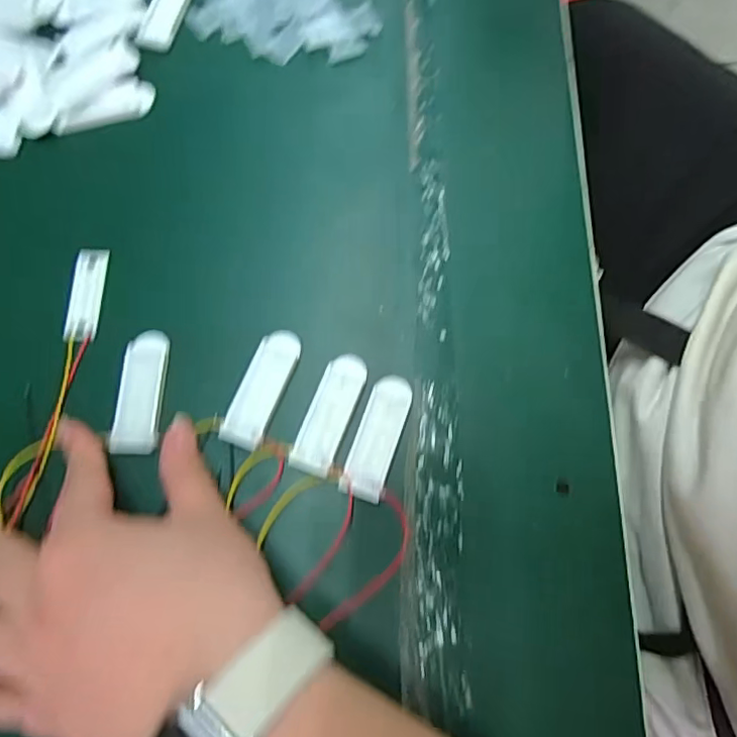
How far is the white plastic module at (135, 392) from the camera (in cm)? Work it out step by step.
Edge pixels: (148, 330), (130, 454)
Actual size ≈ 6.2 cm
Size in the image = √((148 − 130)² + (454 − 330)²) = 125 px
Focal length ≈ 560 px
Distance = focal length × actual size ÷ size in the image = 560 × 6.2 ÷ 125 = 27.8 cm
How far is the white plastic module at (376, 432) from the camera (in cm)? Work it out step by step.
Edge pixels: (396, 376), (356, 498)
Actual size ≈ 6.2 cm
Size in the image = √((396 − 356)² + (498 − 376)²) = 128 px
Distance = focal length × actual size ÷ size in the image = 560 × 6.2 ÷ 128 = 27.1 cm
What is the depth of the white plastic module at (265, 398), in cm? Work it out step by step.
Edge pixels: (288, 330), (235, 445)
Actual size ≈ 6.2 cm
Size in the image = √((288 − 235)² + (445 − 330)²) = 127 px
Distance = focal length × actual size ÷ size in the image = 560 × 6.2 ÷ 127 = 27.3 cm
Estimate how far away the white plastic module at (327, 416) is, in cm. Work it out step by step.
Edge pixels: (353, 355), (306, 472)
Actual size ≈ 6.1 cm
Size in the image = √((353 − 306)² + (472 − 355)²) = 126 px
Distance = focal length × actual size ÷ size in the image = 560 × 6.1 ÷ 126 = 27.1 cm
